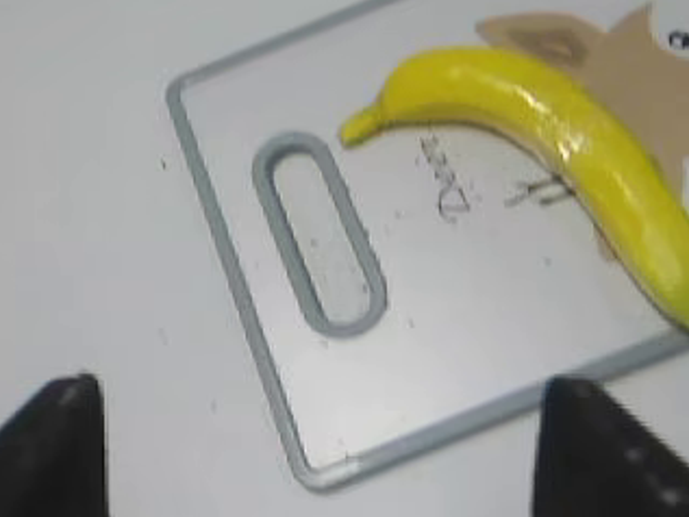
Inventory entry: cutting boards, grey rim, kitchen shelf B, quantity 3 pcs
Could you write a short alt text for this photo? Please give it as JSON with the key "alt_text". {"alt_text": "A yellow banana lying on a white board with a grey border, seen from above between two dark gripper fingers."}
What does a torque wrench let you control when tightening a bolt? The amount of torque applied
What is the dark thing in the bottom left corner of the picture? It looks like a blurry, dark finger of the gripper holding the camera.
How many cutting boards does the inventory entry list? 3 pcs
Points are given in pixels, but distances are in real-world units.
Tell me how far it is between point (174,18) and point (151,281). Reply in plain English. Between point (174,18) and point (151,281), the distance is 14.5cm.
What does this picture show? A yellow banana rests on a white cutting board with a grey edge and a cartoon-like brown print, on a pale surface, with dark gripper fingers at the bottom corners.
